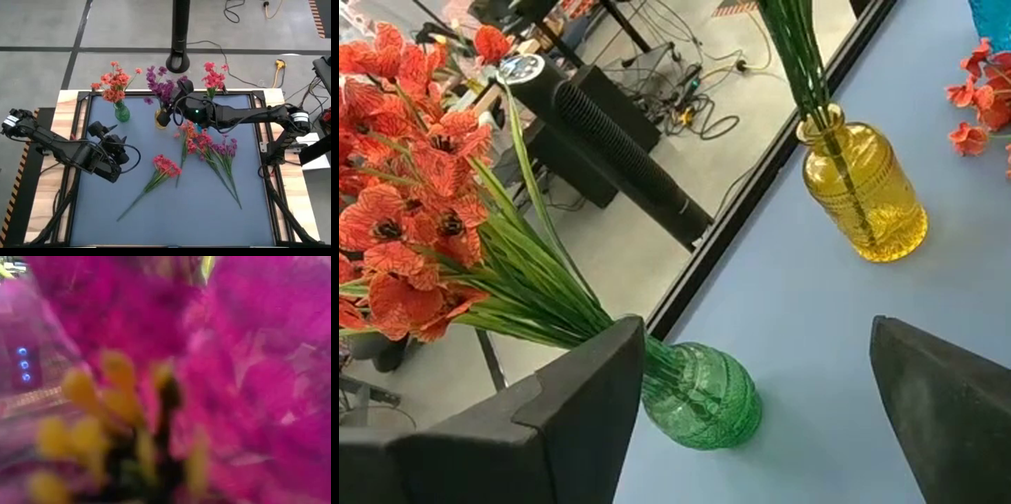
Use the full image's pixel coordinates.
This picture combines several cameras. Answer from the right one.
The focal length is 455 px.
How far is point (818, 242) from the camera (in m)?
0.413
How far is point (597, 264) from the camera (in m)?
2.410
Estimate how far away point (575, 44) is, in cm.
326.0
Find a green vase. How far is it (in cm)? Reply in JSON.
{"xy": [704, 399], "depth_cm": 30.6}
